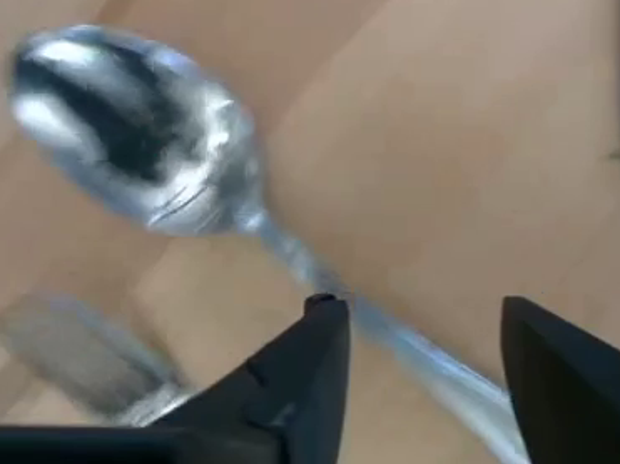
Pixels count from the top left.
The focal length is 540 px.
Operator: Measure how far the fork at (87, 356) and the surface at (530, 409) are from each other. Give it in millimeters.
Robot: 115 millimeters
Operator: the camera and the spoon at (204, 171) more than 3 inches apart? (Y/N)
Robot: Y
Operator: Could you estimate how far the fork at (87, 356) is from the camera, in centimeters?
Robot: 14.8 centimeters
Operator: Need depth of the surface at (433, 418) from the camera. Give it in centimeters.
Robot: 14.0 centimeters
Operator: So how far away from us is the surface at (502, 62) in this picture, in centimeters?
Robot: 12.6 centimeters
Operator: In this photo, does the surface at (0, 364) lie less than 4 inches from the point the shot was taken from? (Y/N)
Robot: N
